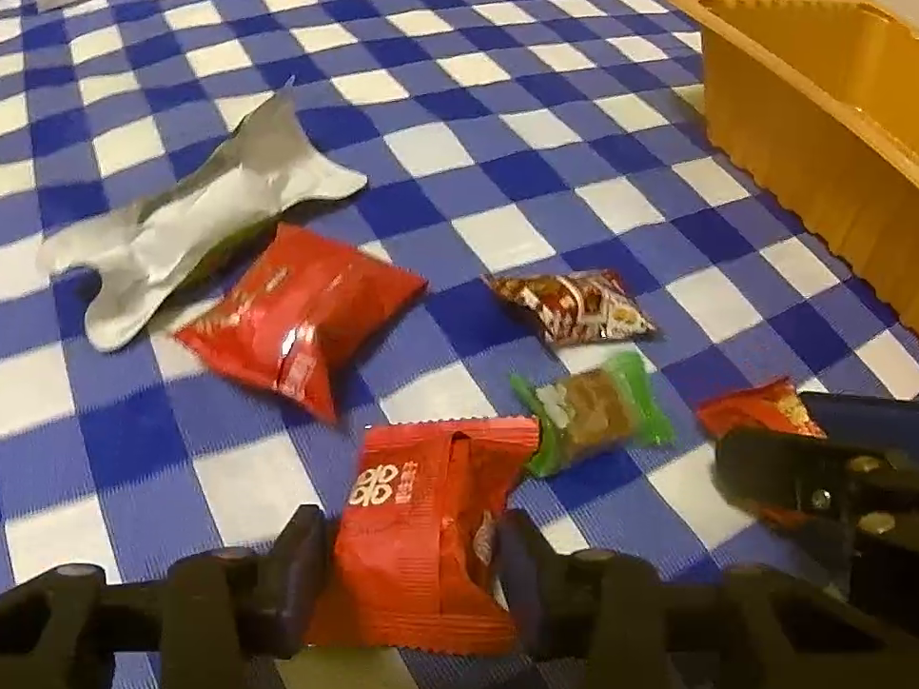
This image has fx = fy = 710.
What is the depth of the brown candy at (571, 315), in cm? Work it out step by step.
Real span: about 2.1 cm
Opposite edges: (569, 274), (573, 344)
Span in the image = sqrt((573 - 569)^2 + (344 - 274)^2) = 70 px
Distance from the camera = focal length * real span / span in the image = 710 * 2.1 / 70 = 21.3 cm
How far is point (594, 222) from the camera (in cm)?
25.4
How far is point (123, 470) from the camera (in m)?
0.174
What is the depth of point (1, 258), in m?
0.218
